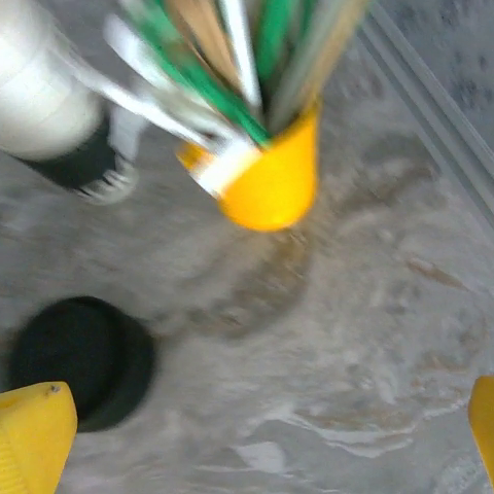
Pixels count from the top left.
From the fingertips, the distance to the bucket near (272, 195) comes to 20.6cm.
